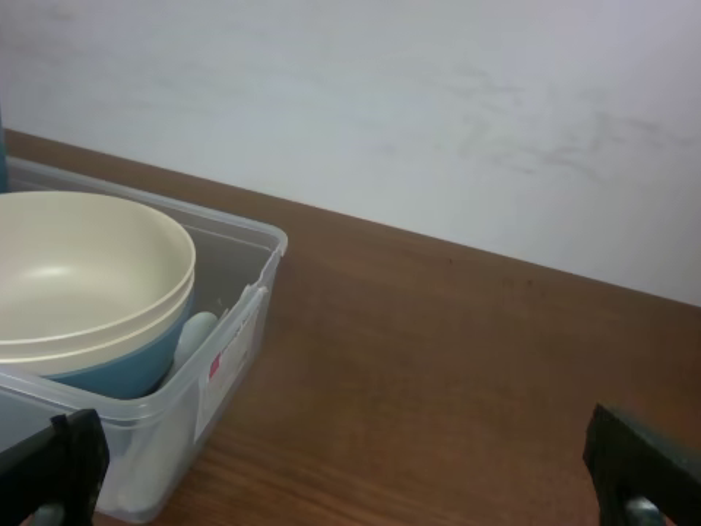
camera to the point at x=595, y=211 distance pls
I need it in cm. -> 59.1 centimeters
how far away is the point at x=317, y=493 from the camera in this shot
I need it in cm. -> 27.0 centimeters
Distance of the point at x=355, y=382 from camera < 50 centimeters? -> yes
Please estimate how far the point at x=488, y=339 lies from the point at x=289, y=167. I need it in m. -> 0.350 meters
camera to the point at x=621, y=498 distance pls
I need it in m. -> 0.086 meters
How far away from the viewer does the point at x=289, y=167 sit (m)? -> 0.639 meters
